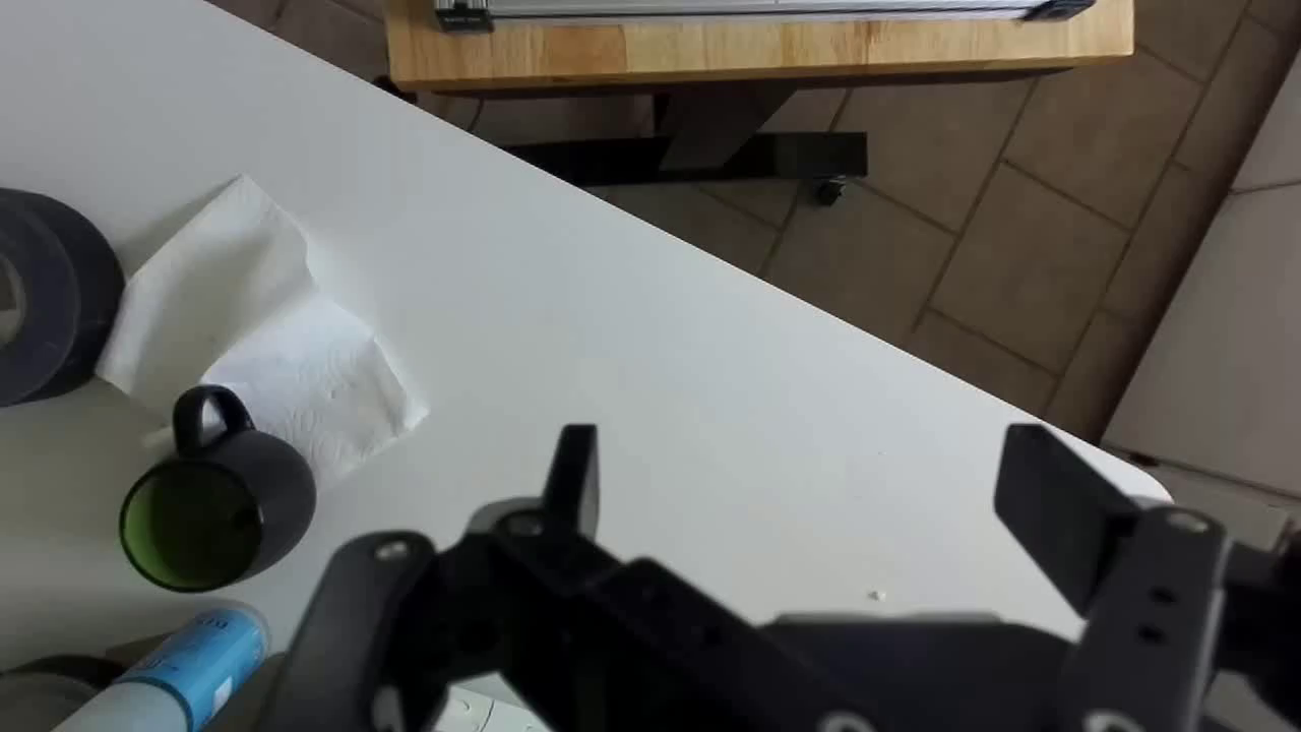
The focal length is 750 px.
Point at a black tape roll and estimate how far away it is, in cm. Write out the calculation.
Location: (71, 295)
Edges: (62, 202), (62, 393)
Span in the image = 393 − 202 = 191 px
Physical span ≈ 13.9 cm
Distance from the camera = focal length × physical span / span in the image = 750 × 13.9 / 191 = 54.6 cm
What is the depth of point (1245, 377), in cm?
120.3
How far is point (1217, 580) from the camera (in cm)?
9.7
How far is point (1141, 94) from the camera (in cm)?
145.9
